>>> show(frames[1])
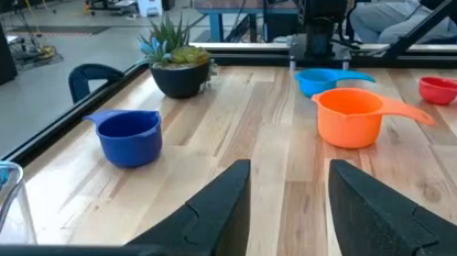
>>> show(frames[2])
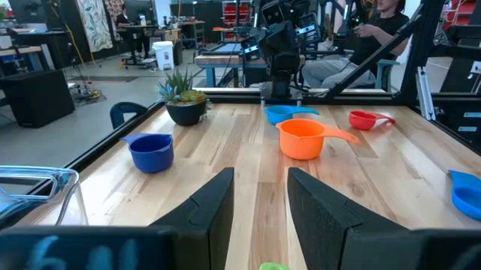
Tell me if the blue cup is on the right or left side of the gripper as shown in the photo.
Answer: left
